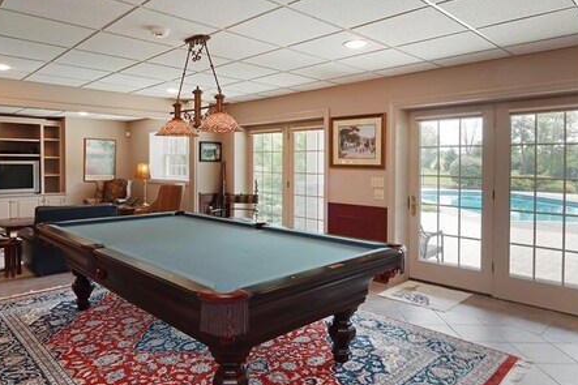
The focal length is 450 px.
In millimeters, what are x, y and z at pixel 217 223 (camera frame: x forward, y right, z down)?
(4155, -670, 297)

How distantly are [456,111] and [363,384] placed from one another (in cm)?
320

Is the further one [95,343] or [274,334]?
[95,343]

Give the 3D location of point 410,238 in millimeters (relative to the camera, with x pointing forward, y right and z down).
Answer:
(5285, 1425, 545)

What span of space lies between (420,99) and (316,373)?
317cm

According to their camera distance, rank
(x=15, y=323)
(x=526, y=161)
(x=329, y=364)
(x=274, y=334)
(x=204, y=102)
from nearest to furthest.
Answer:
(x=274, y=334) < (x=329, y=364) < (x=15, y=323) < (x=526, y=161) < (x=204, y=102)

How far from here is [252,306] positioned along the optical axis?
2.00 meters

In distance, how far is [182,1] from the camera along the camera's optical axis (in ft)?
9.24

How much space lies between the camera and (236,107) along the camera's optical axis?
7063mm

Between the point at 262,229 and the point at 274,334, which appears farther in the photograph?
the point at 262,229

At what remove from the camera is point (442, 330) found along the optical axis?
3.64 m

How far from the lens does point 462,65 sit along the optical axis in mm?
4496

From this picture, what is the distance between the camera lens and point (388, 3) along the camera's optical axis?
2.87m

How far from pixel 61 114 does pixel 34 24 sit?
5.97 meters

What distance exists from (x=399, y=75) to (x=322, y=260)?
9.95 ft

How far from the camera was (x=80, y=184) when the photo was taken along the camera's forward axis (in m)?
9.29

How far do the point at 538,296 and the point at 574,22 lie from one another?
8.00 ft

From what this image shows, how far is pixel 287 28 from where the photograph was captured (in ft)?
11.0

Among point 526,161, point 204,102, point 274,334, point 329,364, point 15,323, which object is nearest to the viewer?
point 274,334

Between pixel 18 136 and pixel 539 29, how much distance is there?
30.4 feet

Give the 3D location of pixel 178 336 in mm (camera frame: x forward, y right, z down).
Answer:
(3414, -867, 1123)

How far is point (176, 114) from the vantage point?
3608mm

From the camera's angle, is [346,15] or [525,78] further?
[525,78]
